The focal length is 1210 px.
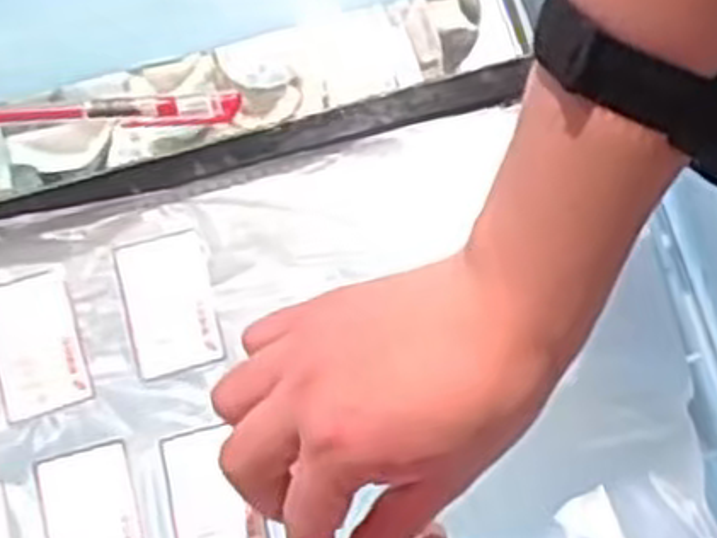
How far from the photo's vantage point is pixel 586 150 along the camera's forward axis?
0.375 metres

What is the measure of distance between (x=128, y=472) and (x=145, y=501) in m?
0.014

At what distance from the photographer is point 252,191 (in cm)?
52.6

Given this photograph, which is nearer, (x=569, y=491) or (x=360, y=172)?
(x=569, y=491)

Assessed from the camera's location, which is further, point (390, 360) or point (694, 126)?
point (390, 360)

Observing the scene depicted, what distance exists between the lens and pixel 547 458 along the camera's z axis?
47.4 cm

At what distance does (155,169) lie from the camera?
527mm

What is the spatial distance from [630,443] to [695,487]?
31 millimetres

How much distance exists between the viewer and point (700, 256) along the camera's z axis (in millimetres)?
606

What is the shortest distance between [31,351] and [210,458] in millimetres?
89

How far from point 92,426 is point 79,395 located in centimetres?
1.4

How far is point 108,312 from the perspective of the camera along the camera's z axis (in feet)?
1.702

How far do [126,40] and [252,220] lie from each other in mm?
98

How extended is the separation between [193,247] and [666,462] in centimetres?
21.6

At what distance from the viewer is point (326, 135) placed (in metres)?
0.528

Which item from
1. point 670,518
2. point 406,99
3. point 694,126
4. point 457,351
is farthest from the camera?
point 406,99

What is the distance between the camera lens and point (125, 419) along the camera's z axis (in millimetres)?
508

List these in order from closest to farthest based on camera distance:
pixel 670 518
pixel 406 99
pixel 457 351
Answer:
1. pixel 457 351
2. pixel 670 518
3. pixel 406 99

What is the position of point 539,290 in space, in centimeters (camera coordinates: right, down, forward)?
(6.1, 0.7, 40.1)

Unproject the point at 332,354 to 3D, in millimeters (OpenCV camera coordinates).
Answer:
(-9, 30, 428)

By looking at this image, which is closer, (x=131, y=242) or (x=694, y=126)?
(x=694, y=126)

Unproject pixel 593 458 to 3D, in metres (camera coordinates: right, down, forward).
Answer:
(0.093, 0.076, 0.473)

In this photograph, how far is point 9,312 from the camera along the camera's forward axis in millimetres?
523
